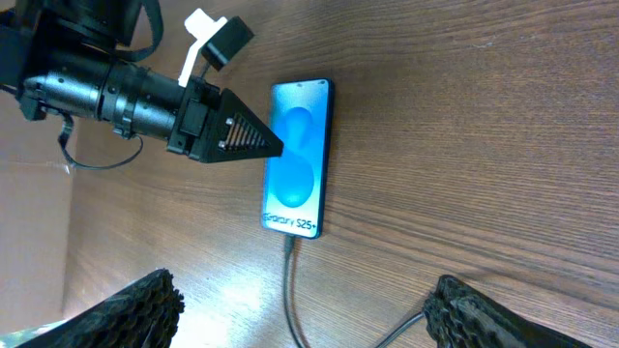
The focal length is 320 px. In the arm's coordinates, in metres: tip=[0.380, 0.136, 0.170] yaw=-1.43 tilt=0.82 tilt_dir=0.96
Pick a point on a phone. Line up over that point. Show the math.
Phone: pixel (295, 174)
Spot straight below the gripper: (453, 237)
Error right in the image: about -0.148 m
Error up in the image: about 0.055 m
Image right, in the arm's axes = (cos(yaw), sin(yaw)) = (cos(-1.43), sin(-1.43)) = (0.140, -0.990)
Image up, in the arm's axes = (-sin(yaw), cos(yaw)) = (0.990, 0.140)
Move = error right * image right + error up * image up = -0.148 * (0.140, -0.990) + 0.055 * (0.990, 0.140) = (0.034, 0.154) m
Goal = tip + move = (0.380, 0.136) + (0.034, 0.154) = (0.414, 0.290) m
Distance to move = sqrt(0.034^2 + 0.154^2) = 0.158 m
Lined up to begin with (within 0.02 m)? 0.158 >= 0.02, so no
